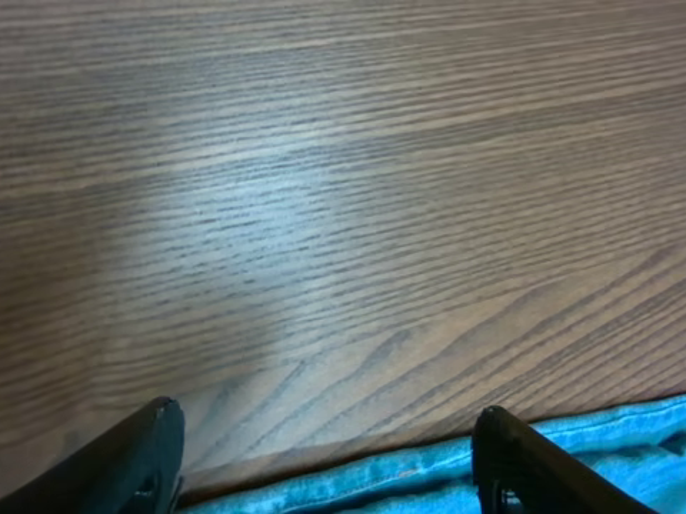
1. Camera-wise, the surface at (556, 431) or the table @ (300, 214), which is closer?
That would be the table @ (300, 214).
2. Under 4 inches from the camera, the surface at (219, 366)? (Y/N)
N.
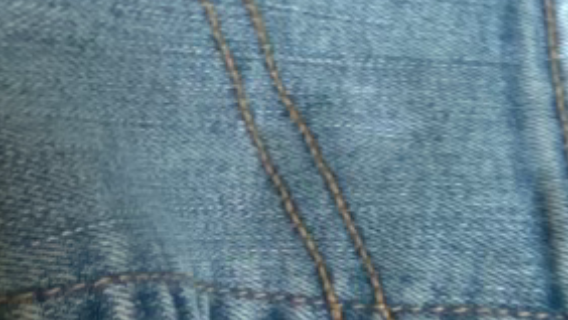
3. Camera-wise, the surface at (13, 131) or the jeans @ (363, 155), which is closer?
That would be the surface at (13, 131).
4. Under 4.2 inches from the camera, the surface at (552, 19)? (Y/N)
N.
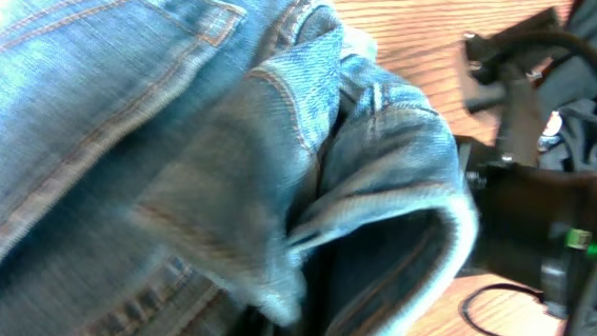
5. Camera-wise, the surface at (413, 42) or the surface at (486, 213), which is closer?
That would be the surface at (486, 213).
6. Under 4 inches from the camera, the surface at (528, 170)? (Y/N)
N.
